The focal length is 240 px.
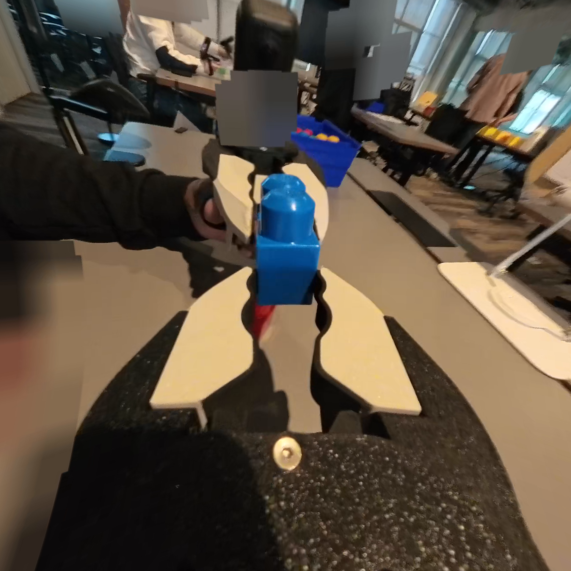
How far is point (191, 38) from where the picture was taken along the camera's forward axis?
1.65 m

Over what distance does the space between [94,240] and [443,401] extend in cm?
37.1

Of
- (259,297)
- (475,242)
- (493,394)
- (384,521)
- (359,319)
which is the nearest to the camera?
(384,521)

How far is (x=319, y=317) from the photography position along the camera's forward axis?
0.10 m

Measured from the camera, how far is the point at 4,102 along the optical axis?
2417 millimetres

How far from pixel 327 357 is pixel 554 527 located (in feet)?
0.95

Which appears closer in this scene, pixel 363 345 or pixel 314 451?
pixel 314 451

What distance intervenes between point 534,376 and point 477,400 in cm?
11.7

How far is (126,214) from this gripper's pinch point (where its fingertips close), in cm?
23.6

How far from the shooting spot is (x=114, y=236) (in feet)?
0.98

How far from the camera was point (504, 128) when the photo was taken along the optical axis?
4085 mm

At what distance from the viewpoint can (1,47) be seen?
241.4cm

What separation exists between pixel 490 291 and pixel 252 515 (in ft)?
1.69

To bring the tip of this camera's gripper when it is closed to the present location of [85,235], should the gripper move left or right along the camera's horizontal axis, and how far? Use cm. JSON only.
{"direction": "left", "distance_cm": 23.9}

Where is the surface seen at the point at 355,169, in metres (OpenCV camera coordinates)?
(0.227, -0.376, 0.773)

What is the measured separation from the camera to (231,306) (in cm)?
9.4

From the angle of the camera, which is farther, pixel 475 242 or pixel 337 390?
pixel 475 242

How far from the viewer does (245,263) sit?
33.4cm

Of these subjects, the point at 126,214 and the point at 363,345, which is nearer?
the point at 363,345

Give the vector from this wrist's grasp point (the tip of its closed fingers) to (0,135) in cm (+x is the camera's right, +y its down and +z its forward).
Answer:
(-30.7, -15.2, 11.6)

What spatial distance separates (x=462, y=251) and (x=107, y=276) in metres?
0.63

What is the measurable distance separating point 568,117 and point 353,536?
7.07 metres

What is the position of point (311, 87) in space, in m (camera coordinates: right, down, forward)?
(0.420, -3.163, 3.823)

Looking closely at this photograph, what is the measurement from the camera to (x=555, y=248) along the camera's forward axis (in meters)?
1.28

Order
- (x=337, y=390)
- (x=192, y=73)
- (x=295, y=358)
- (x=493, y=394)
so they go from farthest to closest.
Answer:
(x=192, y=73) > (x=493, y=394) > (x=295, y=358) > (x=337, y=390)

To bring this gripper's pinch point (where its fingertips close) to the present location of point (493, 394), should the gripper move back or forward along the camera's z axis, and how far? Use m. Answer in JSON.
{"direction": "forward", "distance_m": 0.127}

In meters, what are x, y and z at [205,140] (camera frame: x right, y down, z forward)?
(-0.218, -0.394, 0.651)
